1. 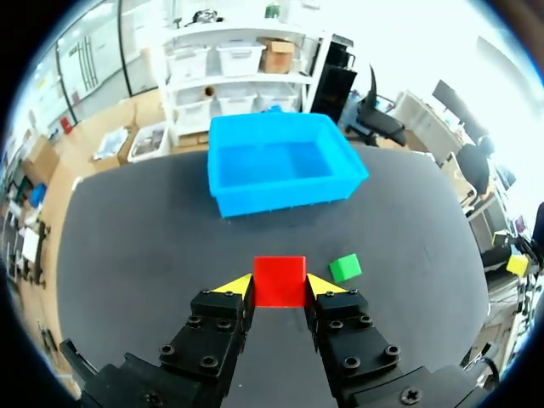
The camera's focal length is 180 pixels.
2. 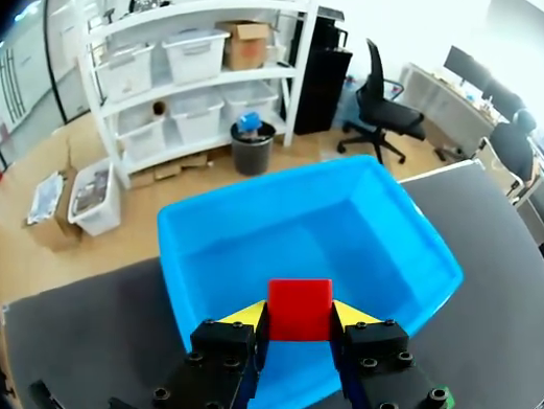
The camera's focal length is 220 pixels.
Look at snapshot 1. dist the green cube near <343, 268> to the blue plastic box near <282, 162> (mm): 214
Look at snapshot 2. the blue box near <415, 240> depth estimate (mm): 186
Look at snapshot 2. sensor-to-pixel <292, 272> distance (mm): 211
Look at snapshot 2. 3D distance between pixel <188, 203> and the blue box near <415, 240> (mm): 216
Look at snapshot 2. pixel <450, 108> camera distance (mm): 1764
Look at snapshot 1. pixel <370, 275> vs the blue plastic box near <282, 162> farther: blue plastic box near <282, 162>
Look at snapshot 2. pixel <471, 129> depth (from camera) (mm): 1562
